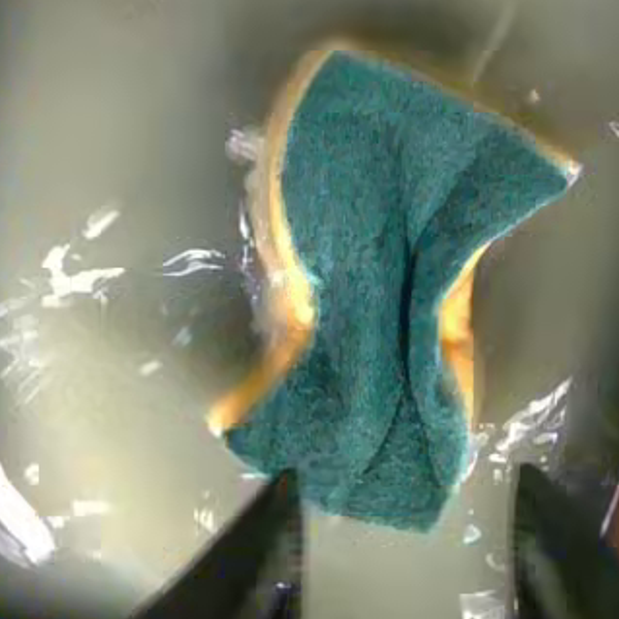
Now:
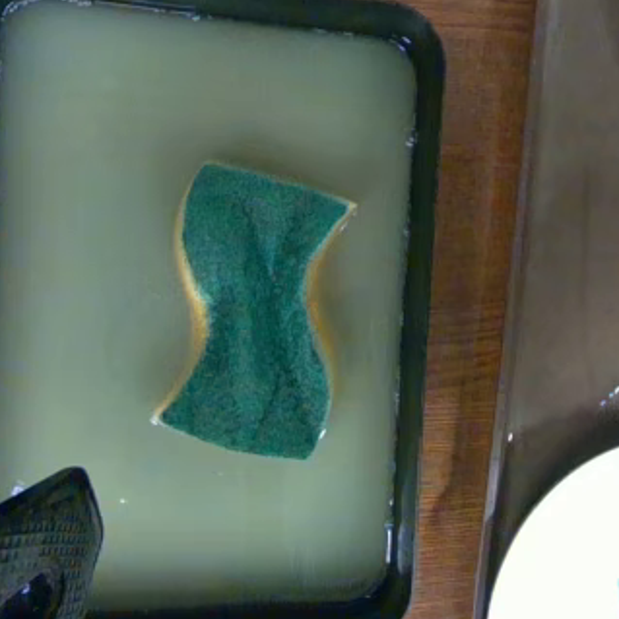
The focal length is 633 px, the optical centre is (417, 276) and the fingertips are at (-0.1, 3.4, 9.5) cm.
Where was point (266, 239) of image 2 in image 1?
[418, 200]
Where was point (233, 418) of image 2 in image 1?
[330, 467]
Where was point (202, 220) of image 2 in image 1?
[319, 157]
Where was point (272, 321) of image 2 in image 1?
[407, 333]
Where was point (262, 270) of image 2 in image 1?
[403, 248]
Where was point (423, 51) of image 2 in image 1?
out of view
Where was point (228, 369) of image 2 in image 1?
[331, 395]
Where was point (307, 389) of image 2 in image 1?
[437, 434]
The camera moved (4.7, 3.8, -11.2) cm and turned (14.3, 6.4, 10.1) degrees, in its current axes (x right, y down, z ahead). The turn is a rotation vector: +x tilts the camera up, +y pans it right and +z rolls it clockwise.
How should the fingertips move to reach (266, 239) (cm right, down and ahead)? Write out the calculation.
Match in image 1: (418, 200)
Lens distortion: small
With the camera's turn undone = (418, 200) rotated by (-14.3, -6.4, -10.1) degrees = (348, 366)
Disparity in y = 366 − 239 = 127 px
Pixels from centre = 366 − 276 = 90 px
Depth = (focal length × move down − pixels from centre × move ahead) / disparity = (633 × 3.8 − 90 × (-11.2)) / 127 = (2405.4 − (-1008)) / 127 = 3413.4 / 127 = 26.9 cm
Right of the camera = (x − centre x) × depth / focal length = (266 − 417) × 26.9 / 633 = -6.4 cm
Down from the camera = (y − centre y) × depth / focal length = (239 − 276) × 26.9 / 633 = -1.6 cm
From the fingertips = (right, down, depth) − fingertips = (-6.4, -1.6, 26.9) − (-0.1, 3.4, 9.5) = (-6.3, -5.0, 17.4) cm
Is that point where the fingertips would close? no
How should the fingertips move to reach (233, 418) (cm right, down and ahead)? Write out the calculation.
Match in image 1: (330, 467)
Lens distortion: small
With the camera's turn undone = (330, 467) rotated by (-14.3, -6.4, -10.1) degrees = (297, 685)
Disparity in y = 685 − 418 = 267 px
Pixels from centre = 685 − 276 = 409 px
Depth = (focal length × move down − pixels from centre × move ahead) / disparity = (633 × 3.8 − 409 × (-11.2)) / 267 = (2405.4 − (-4580.8)) / 267 = 6986.2 / 267 = 26.2 cm
Right of the camera = (x − centre x) × depth / focal length = (233 − 417) × 26.2 / 633 = -7.6 cm
Down from the camera = (y − centre y) × depth / focal length = (418 − 276) × 26.2 / 633 = 5.9 cm
From the fingertips = (right, down, depth) − fingertips = (-7.6, 5.9, 26.2) − (-0.1, 3.4, 9.5) = (-7.5, 2.5, 16.7) cm
Is that point where the fingertips would close? no
